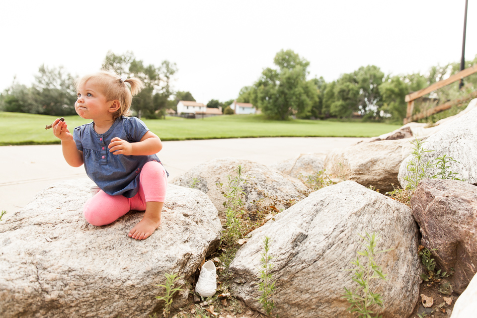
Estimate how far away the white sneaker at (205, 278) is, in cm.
198.9
